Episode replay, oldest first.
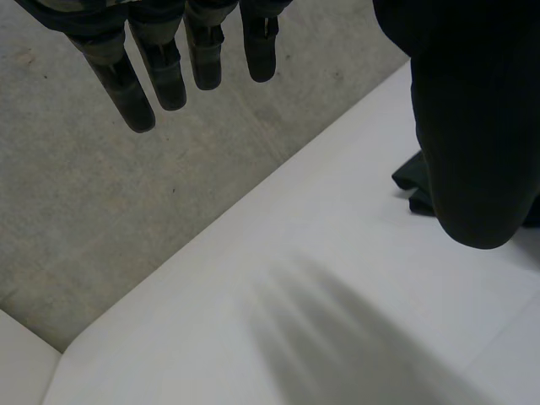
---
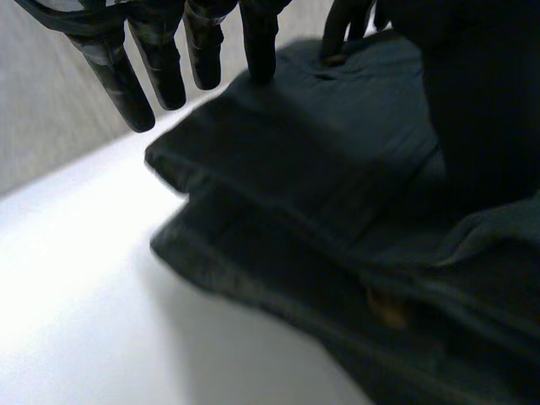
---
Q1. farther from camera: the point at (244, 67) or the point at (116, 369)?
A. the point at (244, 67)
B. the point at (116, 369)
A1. A

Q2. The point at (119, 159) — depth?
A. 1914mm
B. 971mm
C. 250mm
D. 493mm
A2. D

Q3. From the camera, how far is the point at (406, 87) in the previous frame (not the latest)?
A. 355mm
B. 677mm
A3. B

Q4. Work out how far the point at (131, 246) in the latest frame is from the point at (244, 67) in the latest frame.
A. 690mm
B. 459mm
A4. B

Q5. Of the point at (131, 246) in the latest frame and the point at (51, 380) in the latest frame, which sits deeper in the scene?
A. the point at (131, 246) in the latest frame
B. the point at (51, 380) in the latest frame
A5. A

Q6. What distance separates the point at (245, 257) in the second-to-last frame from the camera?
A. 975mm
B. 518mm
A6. B

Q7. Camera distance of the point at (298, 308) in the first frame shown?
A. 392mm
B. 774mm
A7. A

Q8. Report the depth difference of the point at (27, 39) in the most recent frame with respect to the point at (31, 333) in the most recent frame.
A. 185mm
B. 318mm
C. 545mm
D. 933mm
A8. A

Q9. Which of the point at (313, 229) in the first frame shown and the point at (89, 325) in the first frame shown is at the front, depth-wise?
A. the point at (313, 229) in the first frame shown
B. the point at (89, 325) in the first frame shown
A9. A

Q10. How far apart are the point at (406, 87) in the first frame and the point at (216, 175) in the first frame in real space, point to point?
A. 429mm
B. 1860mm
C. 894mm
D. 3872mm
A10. A

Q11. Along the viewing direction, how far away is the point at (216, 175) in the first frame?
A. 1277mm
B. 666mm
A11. B

